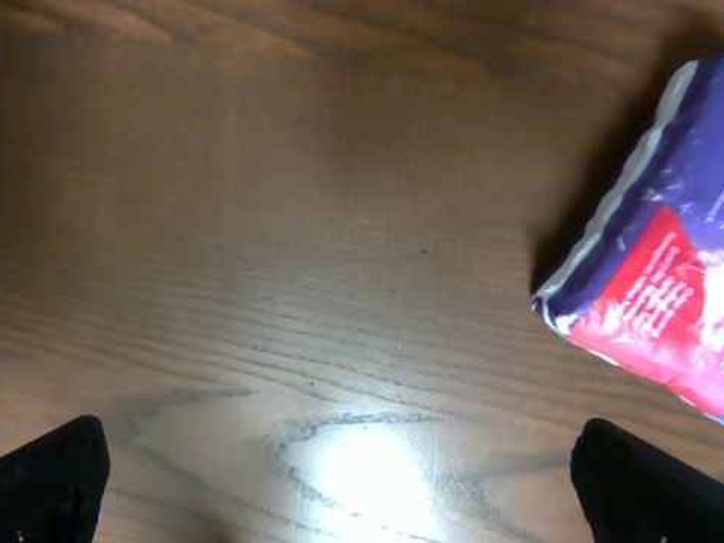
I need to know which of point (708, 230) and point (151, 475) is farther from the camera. point (151, 475)
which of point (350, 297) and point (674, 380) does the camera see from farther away point (350, 297)
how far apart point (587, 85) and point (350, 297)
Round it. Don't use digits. sixteen centimetres
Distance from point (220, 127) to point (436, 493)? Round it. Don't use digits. twenty-three centimetres
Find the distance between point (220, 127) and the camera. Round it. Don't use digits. twenty-five centimetres
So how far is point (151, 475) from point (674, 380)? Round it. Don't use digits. twenty-seven centimetres
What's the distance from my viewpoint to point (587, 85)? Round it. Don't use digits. twenty-four centimetres
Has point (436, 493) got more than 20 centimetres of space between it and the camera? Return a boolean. true
